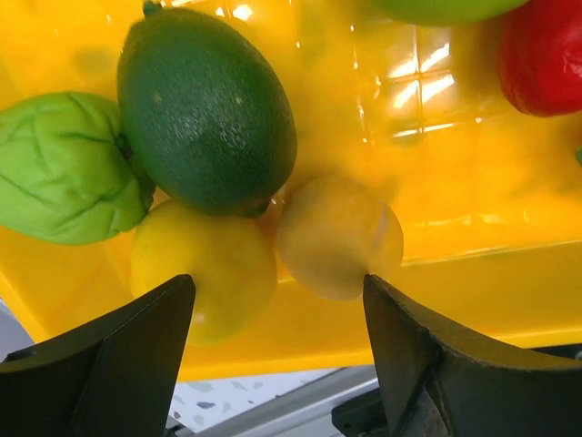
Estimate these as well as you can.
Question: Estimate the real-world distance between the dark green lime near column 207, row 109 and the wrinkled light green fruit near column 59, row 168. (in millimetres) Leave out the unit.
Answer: 64

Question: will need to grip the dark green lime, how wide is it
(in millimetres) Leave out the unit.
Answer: 79

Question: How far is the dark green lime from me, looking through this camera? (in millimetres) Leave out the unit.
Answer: 120

